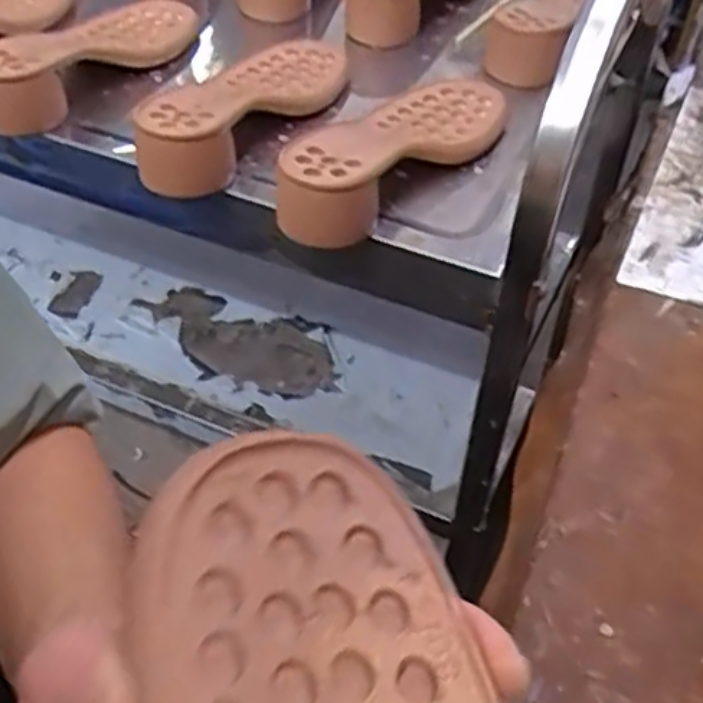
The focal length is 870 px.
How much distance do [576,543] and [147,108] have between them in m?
0.397

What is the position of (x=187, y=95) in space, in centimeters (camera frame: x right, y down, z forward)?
(-11.7, -18.3, 62.3)

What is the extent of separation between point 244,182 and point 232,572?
458 millimetres

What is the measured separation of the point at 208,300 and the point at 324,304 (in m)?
0.133

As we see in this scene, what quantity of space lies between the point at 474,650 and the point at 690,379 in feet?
1.242

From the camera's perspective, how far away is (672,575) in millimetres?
446

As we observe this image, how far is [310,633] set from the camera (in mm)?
211

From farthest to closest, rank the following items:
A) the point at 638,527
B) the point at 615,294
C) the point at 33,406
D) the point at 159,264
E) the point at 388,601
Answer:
the point at 159,264 → the point at 615,294 → the point at 638,527 → the point at 33,406 → the point at 388,601

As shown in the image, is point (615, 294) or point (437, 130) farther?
point (437, 130)

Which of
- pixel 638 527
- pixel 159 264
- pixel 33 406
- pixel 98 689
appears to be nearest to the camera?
pixel 98 689

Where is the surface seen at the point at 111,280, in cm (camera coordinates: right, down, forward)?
(-27.3, -8.1, 98.7)

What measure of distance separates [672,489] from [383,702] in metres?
0.324

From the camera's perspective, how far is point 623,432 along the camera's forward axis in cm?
51.5

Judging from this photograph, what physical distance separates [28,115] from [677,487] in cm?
53.1

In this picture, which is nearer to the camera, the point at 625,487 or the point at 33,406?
the point at 33,406

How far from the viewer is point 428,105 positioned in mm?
695

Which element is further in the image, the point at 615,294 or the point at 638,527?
the point at 615,294

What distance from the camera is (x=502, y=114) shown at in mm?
694

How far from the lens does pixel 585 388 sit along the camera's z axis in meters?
0.539

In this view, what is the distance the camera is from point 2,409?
1.230ft

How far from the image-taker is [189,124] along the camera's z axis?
1.953 feet

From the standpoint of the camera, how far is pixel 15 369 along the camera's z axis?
1.255 ft

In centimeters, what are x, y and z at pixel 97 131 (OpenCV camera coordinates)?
(-20.0, -17.3, 68.5)
